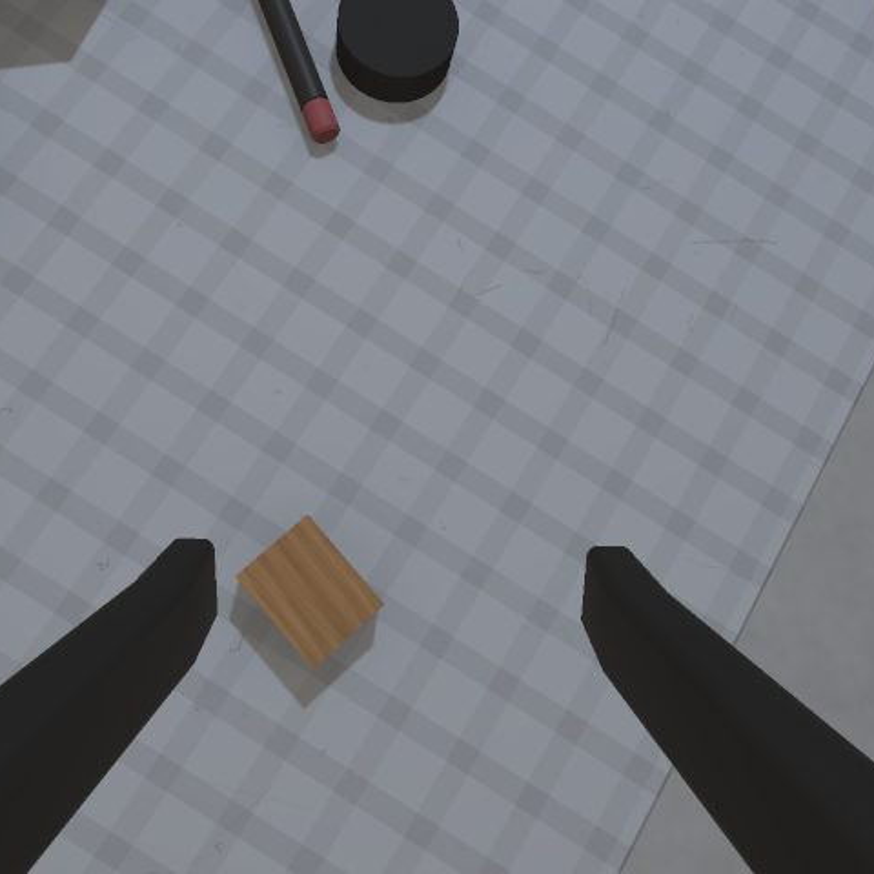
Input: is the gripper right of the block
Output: Yes.
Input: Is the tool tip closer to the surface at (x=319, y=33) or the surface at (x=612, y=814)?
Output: surface at (x=612, y=814)
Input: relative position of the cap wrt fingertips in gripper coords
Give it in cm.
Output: left: 0.3, then up: 10.8, then forward: 16.3
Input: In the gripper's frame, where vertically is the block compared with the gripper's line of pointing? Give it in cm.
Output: down: 4.3
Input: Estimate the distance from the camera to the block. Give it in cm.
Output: 22.8
